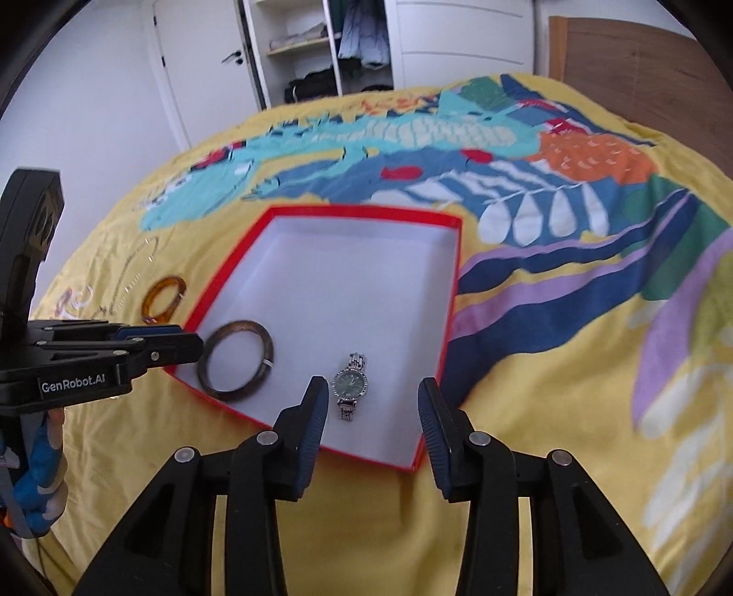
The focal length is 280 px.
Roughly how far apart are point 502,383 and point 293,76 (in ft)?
6.58

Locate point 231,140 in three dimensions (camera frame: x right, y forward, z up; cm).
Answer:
(-47.3, 73.0, 57.6)

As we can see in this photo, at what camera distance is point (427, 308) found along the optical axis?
0.22m

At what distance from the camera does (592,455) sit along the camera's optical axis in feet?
0.40

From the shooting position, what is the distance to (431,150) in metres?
0.41

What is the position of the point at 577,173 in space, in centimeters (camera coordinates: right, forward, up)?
(30.7, 30.4, 20.8)

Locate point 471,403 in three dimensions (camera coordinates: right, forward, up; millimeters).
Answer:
(59, 155, -54)

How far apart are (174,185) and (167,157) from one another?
1836 millimetres

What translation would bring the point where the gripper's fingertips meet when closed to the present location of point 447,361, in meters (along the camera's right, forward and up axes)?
(0.049, 0.055, 0.003)

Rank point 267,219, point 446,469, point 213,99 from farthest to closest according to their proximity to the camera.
1. point 213,99
2. point 267,219
3. point 446,469

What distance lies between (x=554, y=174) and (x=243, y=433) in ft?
1.63

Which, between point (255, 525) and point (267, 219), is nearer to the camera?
point (255, 525)

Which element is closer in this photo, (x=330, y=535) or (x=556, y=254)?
(x=330, y=535)

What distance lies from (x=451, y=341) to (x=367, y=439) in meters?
0.09

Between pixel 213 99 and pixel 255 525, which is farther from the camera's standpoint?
pixel 213 99

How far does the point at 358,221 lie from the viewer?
267 millimetres

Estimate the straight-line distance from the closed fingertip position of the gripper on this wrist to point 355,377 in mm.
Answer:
58

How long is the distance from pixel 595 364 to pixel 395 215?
21.4 cm

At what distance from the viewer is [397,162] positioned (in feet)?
1.30

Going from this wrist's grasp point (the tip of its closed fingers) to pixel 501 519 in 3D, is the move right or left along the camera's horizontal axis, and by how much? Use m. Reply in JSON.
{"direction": "right", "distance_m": 0.026}

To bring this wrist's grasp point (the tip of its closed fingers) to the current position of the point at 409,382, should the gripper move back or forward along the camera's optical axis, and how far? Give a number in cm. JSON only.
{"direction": "forward", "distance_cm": 5.9}

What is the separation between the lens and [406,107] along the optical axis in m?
0.65

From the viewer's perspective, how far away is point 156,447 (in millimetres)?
166

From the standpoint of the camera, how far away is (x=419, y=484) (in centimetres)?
13.6

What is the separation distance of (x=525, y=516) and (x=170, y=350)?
21.2 cm

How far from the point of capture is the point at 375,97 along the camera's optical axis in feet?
2.66

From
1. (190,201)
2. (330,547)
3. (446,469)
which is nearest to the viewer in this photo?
(446,469)
